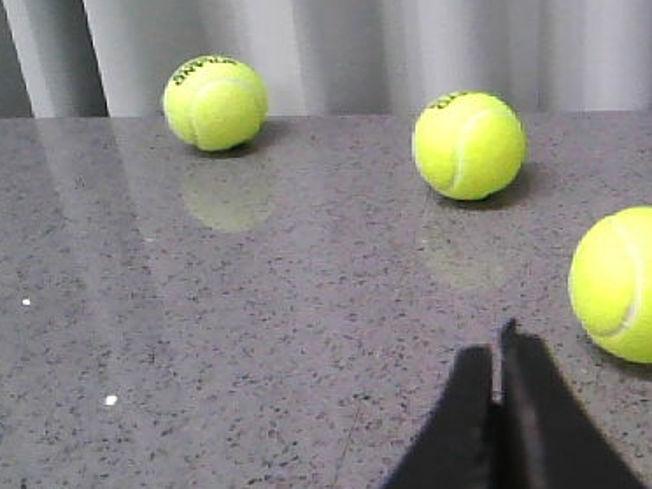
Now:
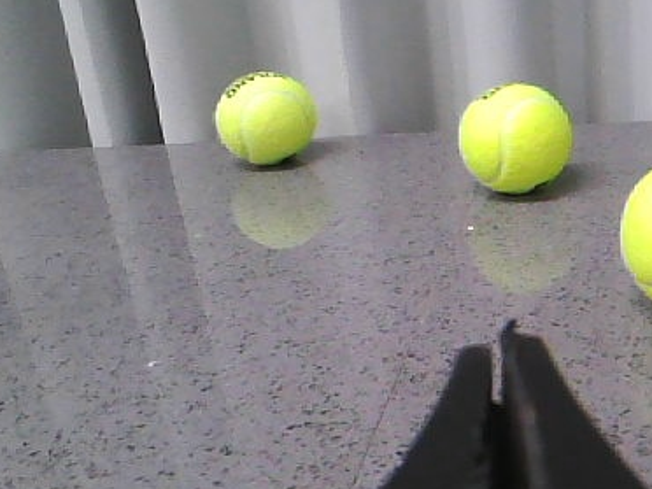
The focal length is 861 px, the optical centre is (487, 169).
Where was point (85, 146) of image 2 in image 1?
[26, 116]
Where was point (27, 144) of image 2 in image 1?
out of view
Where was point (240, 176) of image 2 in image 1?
[190, 163]
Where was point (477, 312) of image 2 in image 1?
[431, 347]
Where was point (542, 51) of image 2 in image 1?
[496, 39]
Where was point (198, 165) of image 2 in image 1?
[146, 147]
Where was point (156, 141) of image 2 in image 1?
[101, 113]
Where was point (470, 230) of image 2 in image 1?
[423, 243]
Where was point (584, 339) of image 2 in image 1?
hidden
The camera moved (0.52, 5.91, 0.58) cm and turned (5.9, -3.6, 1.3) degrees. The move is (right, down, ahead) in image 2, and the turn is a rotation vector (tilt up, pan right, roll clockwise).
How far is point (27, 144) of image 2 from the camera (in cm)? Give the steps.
Same point in image 1: out of view, so can't triangulate
Depth ≈ 74.3 cm
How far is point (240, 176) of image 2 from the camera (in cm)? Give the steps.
Same point in image 1: (190, 163)
Lens distortion: small
Without the rotation = (190, 163) rotated by (-5.9, 3.6, -1.3) degrees = (249, 257)
Shift in y = 257 - 176 = 81 px
Pixels from centre = 257 - 169 = 88 px
Depth = (focal length × move down - pixels from centre × move ahead) / shift = (861 × 5.91 - 88 × 0.58) / 81 = (5088.51 - 51.04) / 81 = 5037.47 / 81 = 62.2 cm
